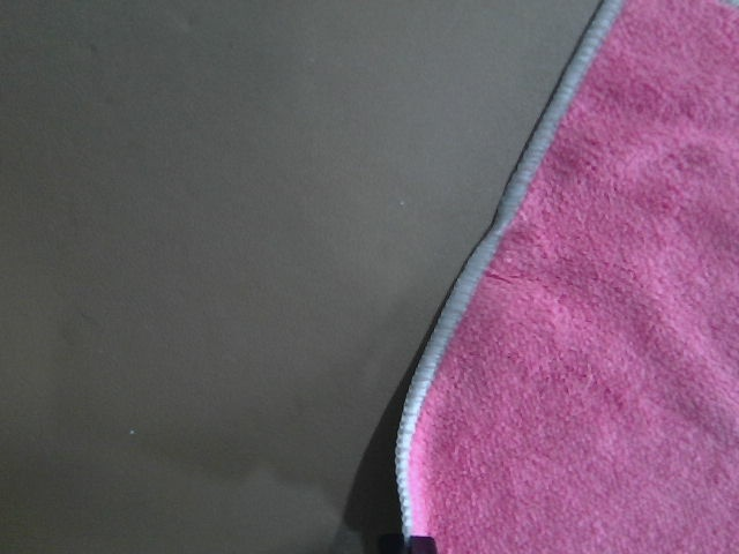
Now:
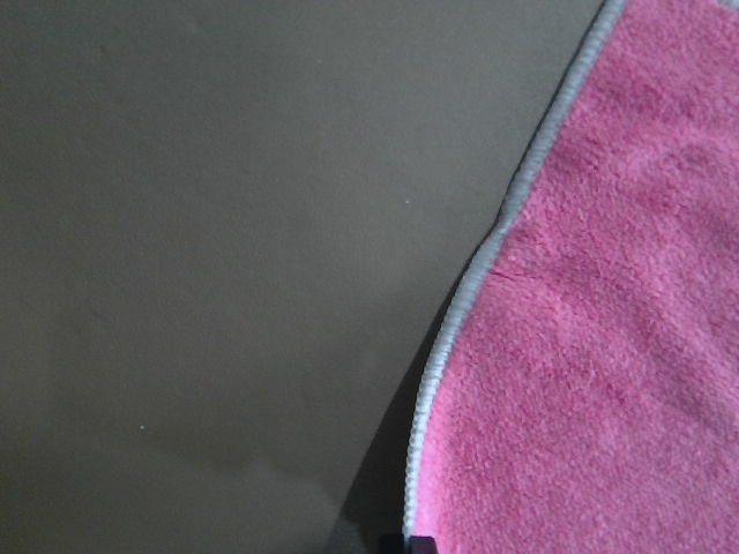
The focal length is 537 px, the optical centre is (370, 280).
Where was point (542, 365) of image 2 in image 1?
[539, 368]
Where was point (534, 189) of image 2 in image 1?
[531, 190]
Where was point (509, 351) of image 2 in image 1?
[506, 354]
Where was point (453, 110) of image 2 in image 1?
[448, 109]
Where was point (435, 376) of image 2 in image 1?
[426, 378]
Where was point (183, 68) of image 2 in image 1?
[174, 67]
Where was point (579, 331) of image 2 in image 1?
[576, 334]
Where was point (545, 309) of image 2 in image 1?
[542, 312]
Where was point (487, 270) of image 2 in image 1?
[483, 272]
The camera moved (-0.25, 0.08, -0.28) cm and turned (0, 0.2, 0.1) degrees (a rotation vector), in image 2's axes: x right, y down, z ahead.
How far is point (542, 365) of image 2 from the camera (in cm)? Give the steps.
Same point in image 1: (539, 368)
Lens distortion: small
Without the rotation = (539, 368) rotated by (0, -0.2, -0.1) degrees = (537, 368)
Parallax in x = 537 - 542 = -5 px, too small to triangulate
Estimated depth ≈ 18.0 cm
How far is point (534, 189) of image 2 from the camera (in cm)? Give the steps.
Same point in image 1: (531, 190)
Lens distortion: small
Without the rotation = (531, 190) rotated by (0, -0.2, -0.1) degrees = (529, 190)
Parallax in x = 529 - 534 = -5 px, too small to triangulate
Estimated depth ≈ 18.3 cm
